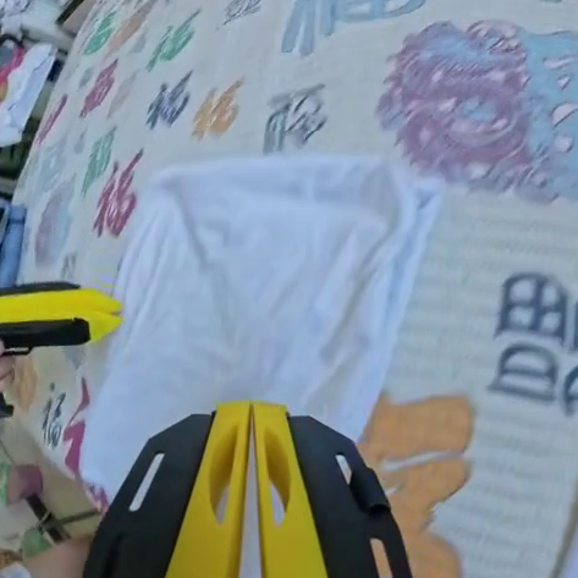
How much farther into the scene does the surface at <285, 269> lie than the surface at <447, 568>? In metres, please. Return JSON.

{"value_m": 0.093}

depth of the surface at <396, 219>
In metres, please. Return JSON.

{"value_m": 0.184}

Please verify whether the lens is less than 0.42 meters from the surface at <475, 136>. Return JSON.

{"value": true}

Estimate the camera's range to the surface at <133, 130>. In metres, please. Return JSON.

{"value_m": 0.372}

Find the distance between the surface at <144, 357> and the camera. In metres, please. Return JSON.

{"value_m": 0.268}

